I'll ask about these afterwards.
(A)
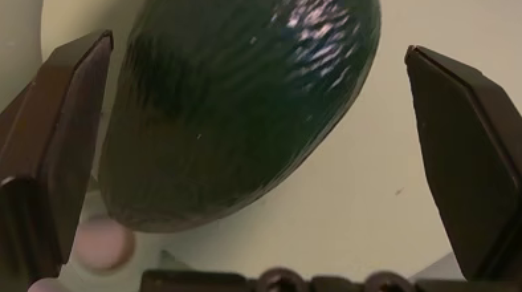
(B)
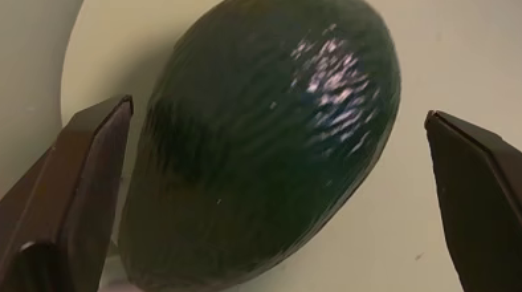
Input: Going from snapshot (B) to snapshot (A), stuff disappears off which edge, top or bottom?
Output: top
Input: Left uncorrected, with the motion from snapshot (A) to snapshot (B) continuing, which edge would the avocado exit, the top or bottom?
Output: bottom
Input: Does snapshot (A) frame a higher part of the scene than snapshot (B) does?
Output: no
